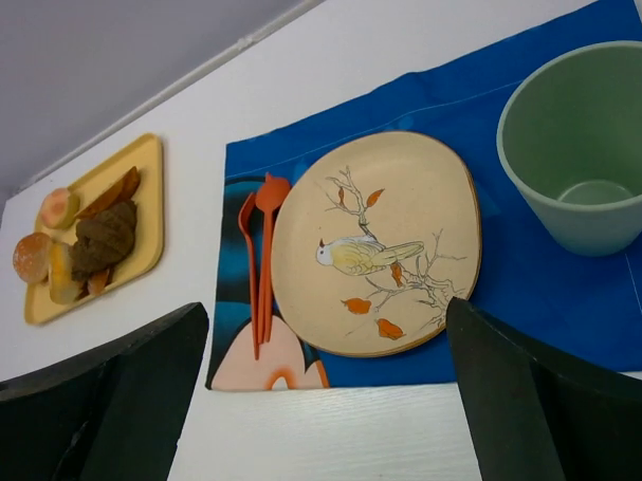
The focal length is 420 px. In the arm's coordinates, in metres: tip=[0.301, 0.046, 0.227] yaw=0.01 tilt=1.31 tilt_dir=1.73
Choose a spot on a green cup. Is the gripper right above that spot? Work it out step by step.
Green cup: at (591, 148)
Going straight down, the gripper lands at: (470, 372)
Error right in the image ≈ 0.108 m
Error up in the image ≈ 0.127 m
Image right, in the arm's axes = (cos(yaw), sin(yaw)) = (cos(0.01), sin(0.01)) = (1.000, 0.010)
Image up, in the arm's axes = (-sin(yaw), cos(yaw)) = (-0.010, 1.000)
Move = error right × image right + error up × image up = 0.108 × (1.000, 0.010) + 0.127 × (-0.010, 1.000) = (0.107, 0.128) m
New position = tip + move = (0.301, 0.046) + (0.107, 0.128) = (0.408, 0.174) m
Distance to move = √(0.107² + 0.128²) = 0.167 m
Lined up (within 0.02 m)? 0.167 ≥ 0.02, so no
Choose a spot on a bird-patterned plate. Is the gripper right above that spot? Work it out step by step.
Bird-patterned plate: at (374, 244)
Going straight down, the gripper lands at: (470, 372)
Error right in the image ≈ -0.066 m
Error up in the image ≈ 0.115 m
Image right, in the arm's axes = (cos(yaw), sin(yaw)) = (cos(0.01), sin(0.01)) = (1.000, 0.010)
Image up, in the arm's axes = (-sin(yaw), cos(yaw)) = (-0.010, 1.000)
Move = error right × image right + error up × image up = -0.066 × (1.000, 0.010) + 0.115 × (-0.010, 1.000) = (-0.067, 0.114) m
New position = tip + move = (0.301, 0.046) + (-0.067, 0.114) = (0.234, 0.160) m
Distance to move = √((-0.067)² + 0.114²) = 0.132 m
Lined up (within 0.02 m)? 0.132 ≥ 0.02, so no
